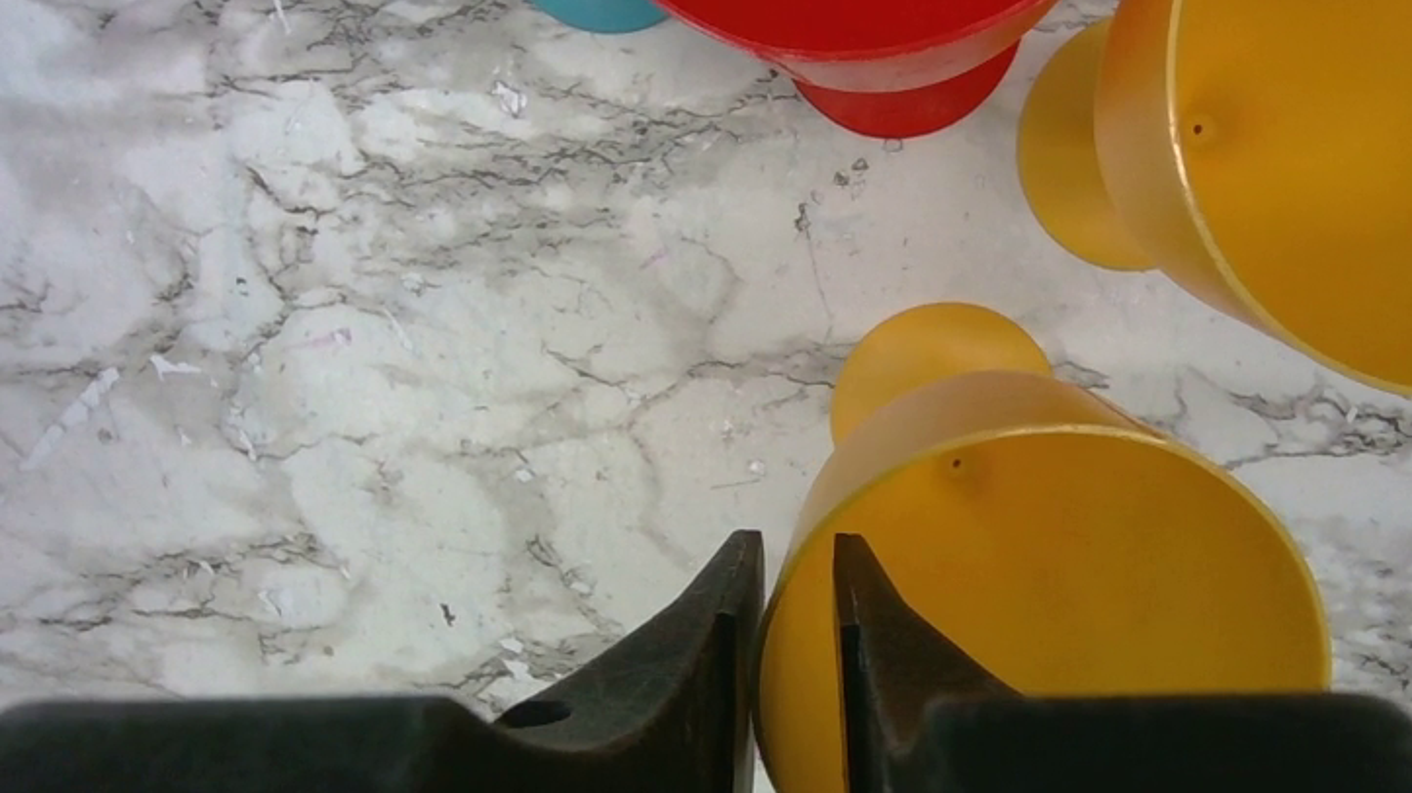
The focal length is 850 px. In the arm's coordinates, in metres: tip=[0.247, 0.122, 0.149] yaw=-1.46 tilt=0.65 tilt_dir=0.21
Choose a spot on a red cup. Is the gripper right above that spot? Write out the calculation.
Red cup: at (887, 38)
Spot straight below the gripper: (849, 409)
Error right in the picture ≈ 0.014 m
Error up in the picture ≈ 0.076 m
Picture right, in the arm's axes = (cos(yaw), sin(yaw)) = (cos(-1.46), sin(-1.46)) = (0.111, -0.994)
Picture up, in the arm's axes = (-sin(yaw), cos(yaw)) = (0.994, 0.111)
Move = error right * picture right + error up * picture up = 0.014 * (0.111, -0.994) + 0.076 * (0.994, 0.111) = (0.077, -0.005) m
New position = tip + move = (0.247, 0.122) + (0.077, -0.005) = (0.324, 0.117) m
Length of the move = sqrt(0.077^2 + (-0.005)^2) = 0.077 m
Lined up (within 0.02 m)? 0.077 >= 0.02, so no
